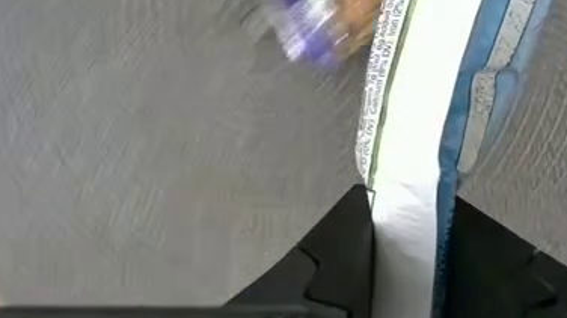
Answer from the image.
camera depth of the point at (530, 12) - 8 cm
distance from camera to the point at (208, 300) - 22 cm
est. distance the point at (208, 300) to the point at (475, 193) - 12 cm
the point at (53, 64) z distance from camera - 23 cm
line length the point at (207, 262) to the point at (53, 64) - 11 cm
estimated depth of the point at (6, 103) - 24 cm
